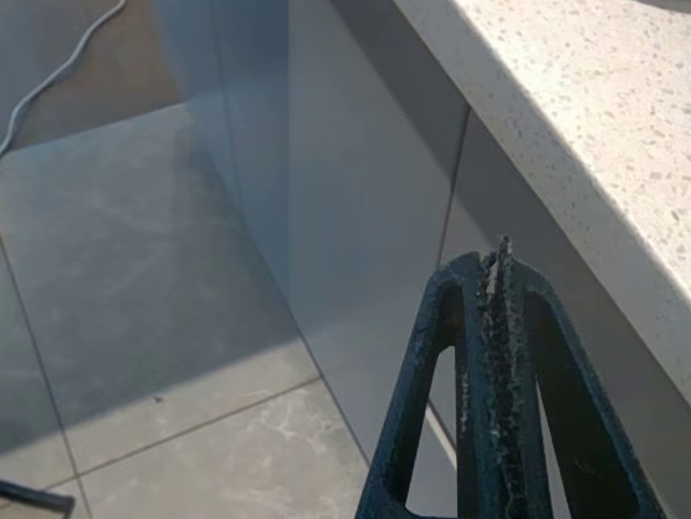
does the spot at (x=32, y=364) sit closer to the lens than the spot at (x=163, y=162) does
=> Yes
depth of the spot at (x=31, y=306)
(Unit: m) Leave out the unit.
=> 1.26
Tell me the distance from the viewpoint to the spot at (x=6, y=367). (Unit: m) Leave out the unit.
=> 1.20
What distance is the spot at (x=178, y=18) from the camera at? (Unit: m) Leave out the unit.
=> 1.15
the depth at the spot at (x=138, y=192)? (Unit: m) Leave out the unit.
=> 1.40
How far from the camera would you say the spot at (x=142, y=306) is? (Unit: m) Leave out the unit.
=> 1.26
